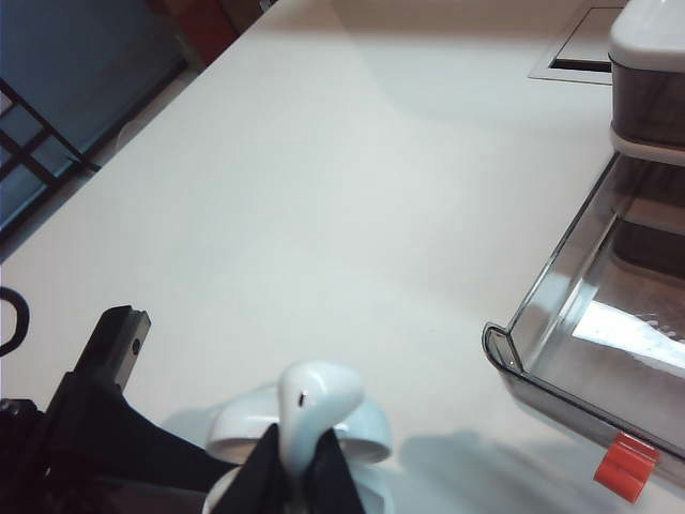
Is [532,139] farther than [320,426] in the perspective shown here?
Yes

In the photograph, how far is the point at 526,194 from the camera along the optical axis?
0.371 m

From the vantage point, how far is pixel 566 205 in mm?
351

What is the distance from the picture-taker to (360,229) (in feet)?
1.366

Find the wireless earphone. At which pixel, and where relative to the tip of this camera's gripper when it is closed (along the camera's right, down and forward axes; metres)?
[318,399], offset (0.003, -0.010, -0.006)

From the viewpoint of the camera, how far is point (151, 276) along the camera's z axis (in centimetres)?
49.0

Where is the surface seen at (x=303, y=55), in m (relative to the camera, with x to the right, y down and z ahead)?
(-0.061, -0.270, 0.659)

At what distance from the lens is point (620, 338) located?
28.2 centimetres

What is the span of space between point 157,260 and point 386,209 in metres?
0.248

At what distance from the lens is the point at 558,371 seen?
0.932 feet

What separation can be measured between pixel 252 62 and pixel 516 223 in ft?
1.656

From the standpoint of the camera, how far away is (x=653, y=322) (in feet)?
0.917

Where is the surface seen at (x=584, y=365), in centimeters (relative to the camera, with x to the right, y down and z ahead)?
(13.5, 6.3, 28.0)

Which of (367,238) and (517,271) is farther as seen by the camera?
(367,238)

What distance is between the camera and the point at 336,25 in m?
0.671

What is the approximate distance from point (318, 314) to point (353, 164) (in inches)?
6.59

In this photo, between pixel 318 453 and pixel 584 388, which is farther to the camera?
pixel 584 388

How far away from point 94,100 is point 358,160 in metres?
2.562
